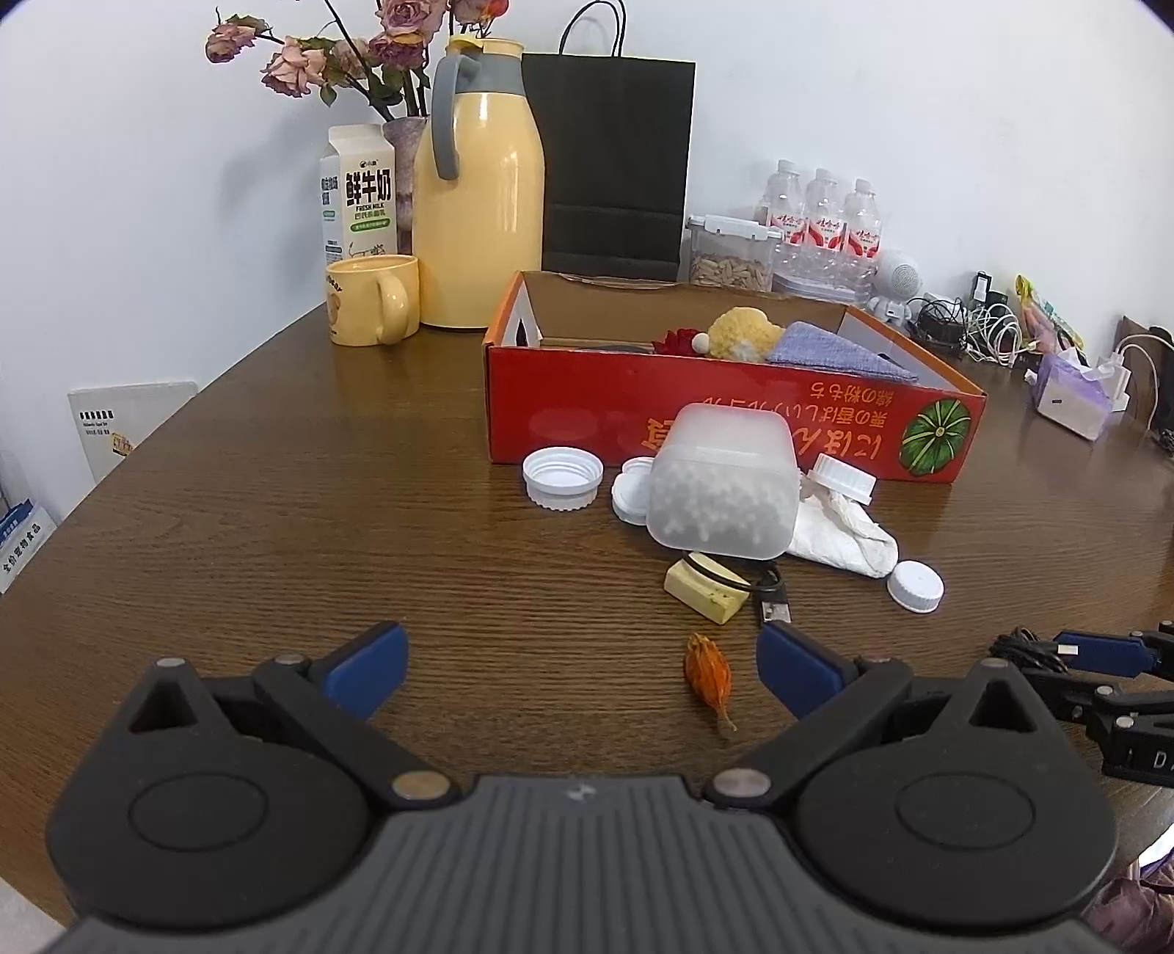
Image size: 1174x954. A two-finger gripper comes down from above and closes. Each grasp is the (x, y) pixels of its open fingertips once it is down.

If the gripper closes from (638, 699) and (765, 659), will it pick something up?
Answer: Yes

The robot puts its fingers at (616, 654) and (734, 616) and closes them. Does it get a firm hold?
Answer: No

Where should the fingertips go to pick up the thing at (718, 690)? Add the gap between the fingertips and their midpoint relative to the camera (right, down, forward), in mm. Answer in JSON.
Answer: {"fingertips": [[662, 690], [747, 668]], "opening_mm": 36, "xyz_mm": [46, 69, 190]}

